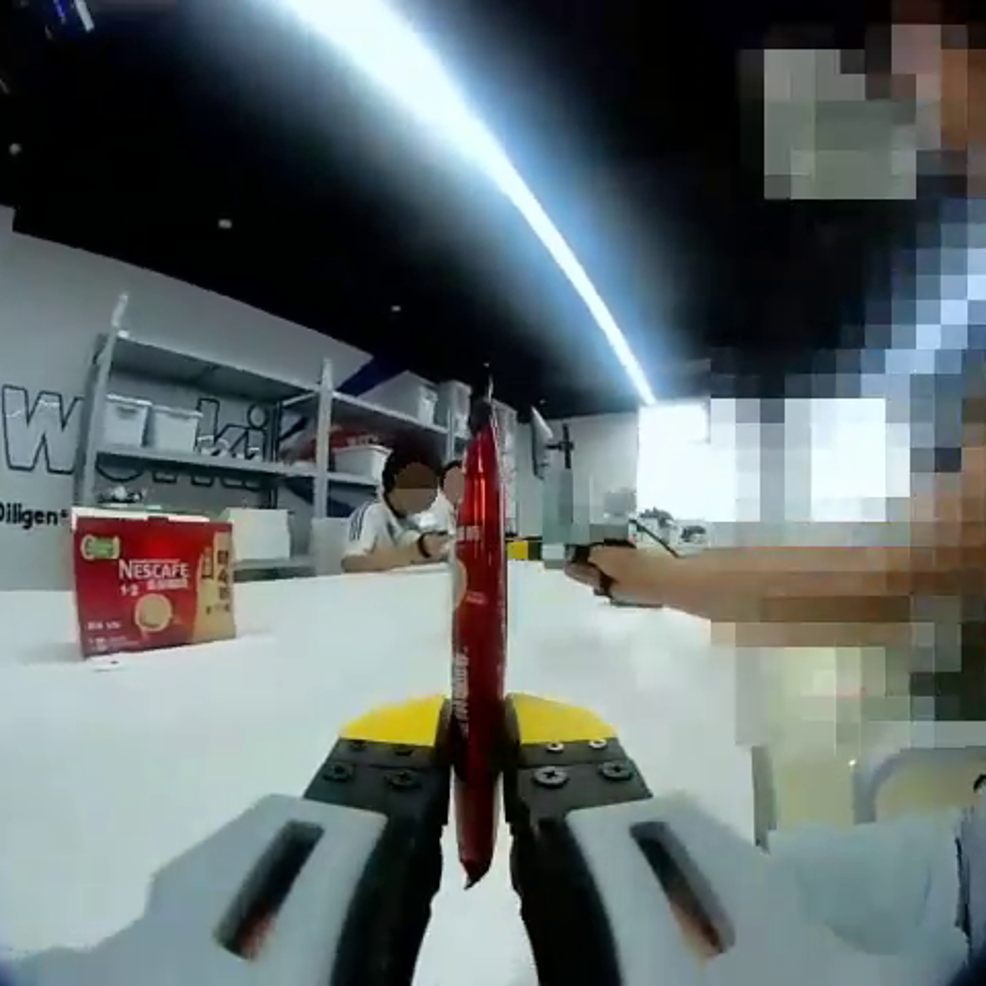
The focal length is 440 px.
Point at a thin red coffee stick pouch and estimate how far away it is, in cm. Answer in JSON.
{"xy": [479, 528], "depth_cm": 10.8}
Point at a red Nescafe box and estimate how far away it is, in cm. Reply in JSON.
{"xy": [150, 574], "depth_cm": 42.5}
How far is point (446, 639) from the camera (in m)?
0.628
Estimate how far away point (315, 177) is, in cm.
173.5
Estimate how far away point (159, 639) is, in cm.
42.3
